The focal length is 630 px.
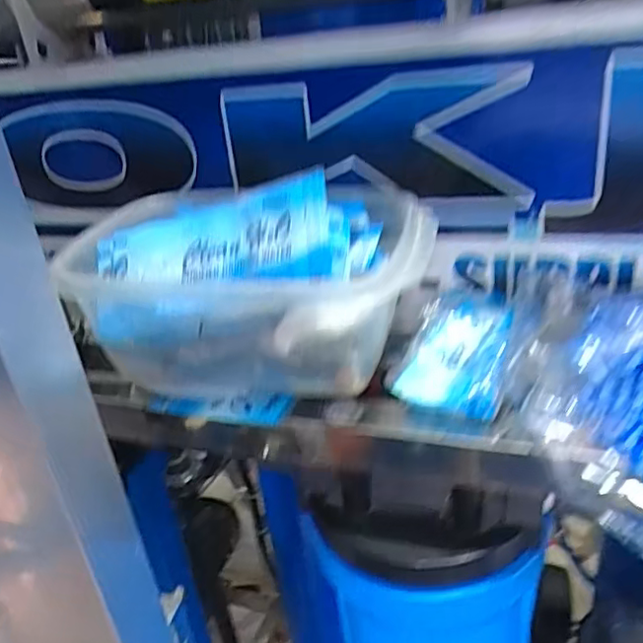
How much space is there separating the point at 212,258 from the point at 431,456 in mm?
132

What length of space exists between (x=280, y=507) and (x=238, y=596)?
2.317 feet

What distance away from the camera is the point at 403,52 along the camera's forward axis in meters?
0.32

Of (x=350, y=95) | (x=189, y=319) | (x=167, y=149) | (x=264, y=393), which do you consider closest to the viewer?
(x=189, y=319)

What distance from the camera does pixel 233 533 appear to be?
4.313 feet

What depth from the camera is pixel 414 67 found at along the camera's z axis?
31.5cm

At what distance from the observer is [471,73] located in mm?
308

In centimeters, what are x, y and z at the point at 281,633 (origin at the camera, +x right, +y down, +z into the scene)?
(-8.1, 63.5, 128.4)

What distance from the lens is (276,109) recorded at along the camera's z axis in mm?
354

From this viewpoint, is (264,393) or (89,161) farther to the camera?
(89,161)

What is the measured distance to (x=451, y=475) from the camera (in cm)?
28.0

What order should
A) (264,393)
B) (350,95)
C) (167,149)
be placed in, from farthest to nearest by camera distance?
(167,149) → (350,95) → (264,393)

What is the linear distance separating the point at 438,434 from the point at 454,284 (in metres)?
0.12

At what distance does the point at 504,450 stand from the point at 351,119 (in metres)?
0.19

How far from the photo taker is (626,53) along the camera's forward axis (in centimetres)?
29.2

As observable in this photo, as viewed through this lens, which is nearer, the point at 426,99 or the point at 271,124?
the point at 426,99

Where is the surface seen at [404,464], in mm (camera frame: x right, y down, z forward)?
(39, 67, 295)

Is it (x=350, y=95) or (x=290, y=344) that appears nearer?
(x=290, y=344)

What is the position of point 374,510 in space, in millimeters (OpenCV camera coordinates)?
(27, 97, 325)

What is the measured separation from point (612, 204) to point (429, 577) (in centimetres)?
25.5

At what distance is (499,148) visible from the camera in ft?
1.09

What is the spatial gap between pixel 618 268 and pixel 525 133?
0.09 metres

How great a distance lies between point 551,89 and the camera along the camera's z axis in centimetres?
31.2
